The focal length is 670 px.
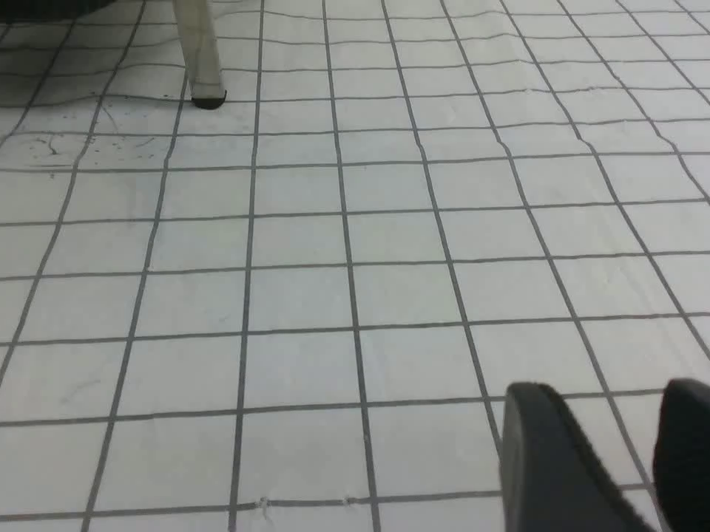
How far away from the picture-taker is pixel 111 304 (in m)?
0.30

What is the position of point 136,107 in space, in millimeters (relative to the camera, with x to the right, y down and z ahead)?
(-141, -102, 428)

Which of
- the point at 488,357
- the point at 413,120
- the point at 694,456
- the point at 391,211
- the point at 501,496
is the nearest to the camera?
the point at 694,456

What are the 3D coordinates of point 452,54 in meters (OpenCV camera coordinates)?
(0.069, -0.150, 0.481)

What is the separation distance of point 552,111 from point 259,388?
269 mm

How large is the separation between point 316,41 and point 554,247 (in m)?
0.26

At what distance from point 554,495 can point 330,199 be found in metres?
0.29

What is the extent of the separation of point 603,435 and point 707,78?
12.20 inches

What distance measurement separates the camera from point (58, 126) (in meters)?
0.41

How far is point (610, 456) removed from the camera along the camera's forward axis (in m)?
0.25

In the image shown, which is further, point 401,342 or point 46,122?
point 46,122

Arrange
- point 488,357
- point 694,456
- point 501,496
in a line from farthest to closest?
1. point 488,357
2. point 501,496
3. point 694,456

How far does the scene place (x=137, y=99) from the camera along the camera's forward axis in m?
0.43

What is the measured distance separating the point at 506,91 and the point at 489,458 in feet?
0.90

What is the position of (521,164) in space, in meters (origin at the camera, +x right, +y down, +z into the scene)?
(0.094, -0.058, 0.385)

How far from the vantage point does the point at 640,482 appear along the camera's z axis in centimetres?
24.4

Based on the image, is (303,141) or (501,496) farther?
(303,141)

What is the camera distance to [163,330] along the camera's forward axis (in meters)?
0.29

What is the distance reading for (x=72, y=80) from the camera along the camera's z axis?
452 mm

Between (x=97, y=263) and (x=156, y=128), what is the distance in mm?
122

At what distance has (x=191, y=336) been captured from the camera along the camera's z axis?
289mm

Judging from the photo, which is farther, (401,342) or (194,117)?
(194,117)

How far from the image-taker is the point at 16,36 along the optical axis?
49.8 centimetres
